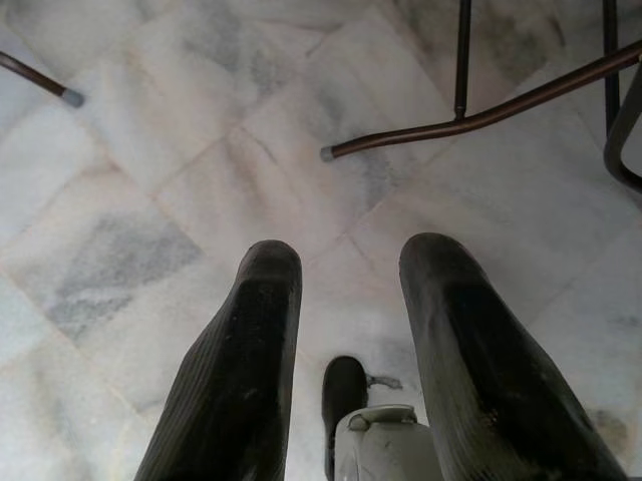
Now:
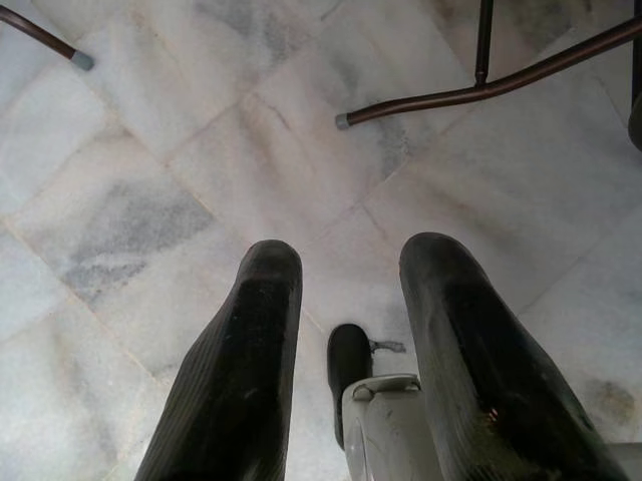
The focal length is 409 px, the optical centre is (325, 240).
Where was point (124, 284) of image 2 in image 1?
[110, 318]
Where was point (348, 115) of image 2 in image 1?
[333, 148]
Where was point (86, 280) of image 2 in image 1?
[71, 315]
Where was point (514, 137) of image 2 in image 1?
[496, 167]
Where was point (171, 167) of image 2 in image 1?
[158, 201]
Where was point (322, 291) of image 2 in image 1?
[310, 322]
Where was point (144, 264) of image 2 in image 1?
[130, 298]
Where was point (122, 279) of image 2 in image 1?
[108, 313]
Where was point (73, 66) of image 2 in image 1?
[63, 103]
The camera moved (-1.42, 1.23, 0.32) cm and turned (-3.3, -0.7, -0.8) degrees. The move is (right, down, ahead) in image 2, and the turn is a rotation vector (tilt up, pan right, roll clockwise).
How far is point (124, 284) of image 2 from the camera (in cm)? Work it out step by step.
In image 1: (110, 318)
Lens distortion: small
With the camera's turn undone = (110, 318) rotated by (3.3, 0.7, 0.8) degrees = (117, 290)
Disparity in x = 117 − 124 = -7 px, too small to triangulate
Estimated depth ≈ 65.5 cm
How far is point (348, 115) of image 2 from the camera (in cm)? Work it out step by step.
In image 1: (333, 148)
Lens distortion: small
With the camera's turn undone = (333, 148) rotated by (3.3, 0.7, 0.8) degrees = (340, 123)
Disparity in x = 340 − 348 = -8 px, too small to triangulate
Estimated depth ≈ 67.3 cm
